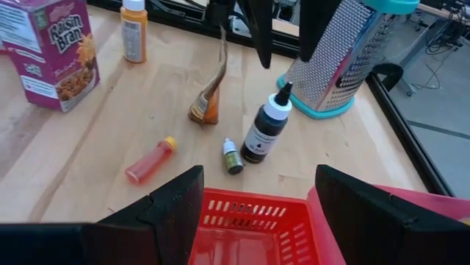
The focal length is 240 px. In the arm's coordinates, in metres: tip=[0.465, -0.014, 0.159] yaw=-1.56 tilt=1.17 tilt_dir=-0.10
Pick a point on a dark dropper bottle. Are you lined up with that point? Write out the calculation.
Dark dropper bottle: pixel (269, 122)
Spot straight below the gripper: below the image
Gap right in the image ≈ 0.045 m
Gap up in the image ≈ 0.130 m
Image right, in the arm's axes = (cos(yaw), sin(yaw)) = (cos(-1.56), sin(-1.56)) = (0.011, -1.000)
Image up, in the arm's axes = (-sin(yaw), cos(yaw)) = (1.000, 0.011)
Move = gap right * image right + gap up * image up = 0.045 * (0.011, -1.000) + 0.130 * (1.000, 0.011) = (0.130, -0.044) m
Target = tip + move = (0.465, -0.014) + (0.130, -0.044) = (0.595, -0.058) m
Distance to move = sqrt(0.130^2 + (-0.044)^2) = 0.137 m
Lined up (within 0.02 m)? 0.137 >= 0.02, so no
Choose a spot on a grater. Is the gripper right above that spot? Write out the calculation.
Grater: pixel (327, 78)
Spot straight below the gripper: below the image
Gap right in the image ≈ 0.153 m
Gap up in the image ≈ 0.261 m
Image right, in the arm's axes = (cos(yaw), sin(yaw)) = (cos(-1.56), sin(-1.56)) = (0.011, -1.000)
Image up, in the arm's axes = (-sin(yaw), cos(yaw)) = (1.000, 0.011)
Move = gap right * image right + gap up * image up = 0.153 * (0.011, -1.000) + 0.261 * (1.000, 0.011) = (0.263, -0.150) m
Target = tip + move = (0.465, -0.014) + (0.263, -0.150) = (0.728, -0.164) m
Distance to move = sqrt(0.263^2 + (-0.150)^2) = 0.303 m
Lined up (within 0.02 m)? 0.303 >= 0.02, so no
